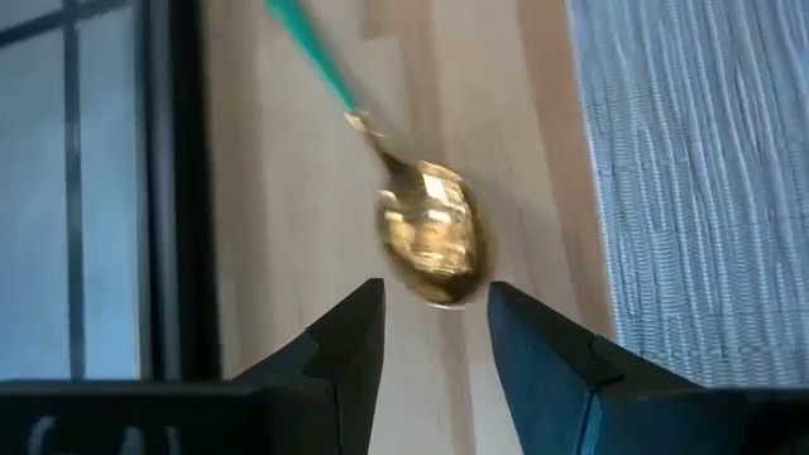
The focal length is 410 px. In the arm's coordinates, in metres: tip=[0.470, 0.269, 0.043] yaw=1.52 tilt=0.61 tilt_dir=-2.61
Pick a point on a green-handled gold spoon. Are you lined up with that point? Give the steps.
Green-handled gold spoon: pixel (427, 234)
Going straight down, the gripper lands at: (461, 301)
Offset right in the image: about -0.009 m
Offset up in the image: about 0.021 m
Image right, in the arm's axes = (cos(yaw), sin(yaw)) = (cos(1.52), sin(1.52)) = (0.051, 0.999)
Image up, in the arm's axes = (-sin(yaw), cos(yaw)) = (-0.999, 0.051)
Move = offset right * image right + offset up * image up = -0.009 * (0.051, 0.999) + 0.021 * (-0.999, 0.051) = (-0.021, -0.008) m
Goal = tip + move = (0.470, 0.269) + (-0.021, -0.008) = (0.449, 0.261) m
Distance to move = sqrt((-0.021)^2 + (-0.008)^2) = 0.022 m
Lined up (within 0.02 m)? 0.022 >= 0.02, so no
